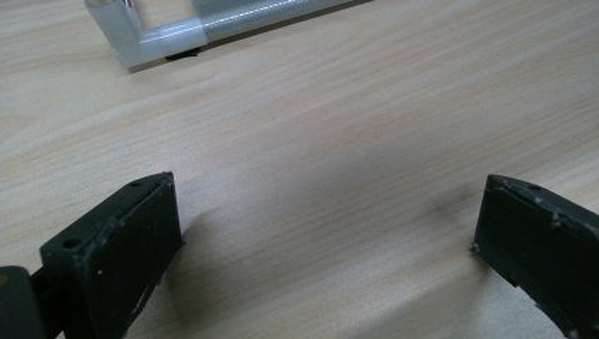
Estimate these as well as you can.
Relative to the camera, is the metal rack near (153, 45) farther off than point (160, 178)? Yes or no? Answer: Yes
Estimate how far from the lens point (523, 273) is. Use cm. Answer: The depth is 7.2 centimetres.
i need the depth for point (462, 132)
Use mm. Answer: Depth: 117 millimetres.
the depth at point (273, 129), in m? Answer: The camera is 0.117 metres from point (273, 129).
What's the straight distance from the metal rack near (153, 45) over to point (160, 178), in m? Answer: Roughly 0.070 metres in a straight line.
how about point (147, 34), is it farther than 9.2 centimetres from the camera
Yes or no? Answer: Yes
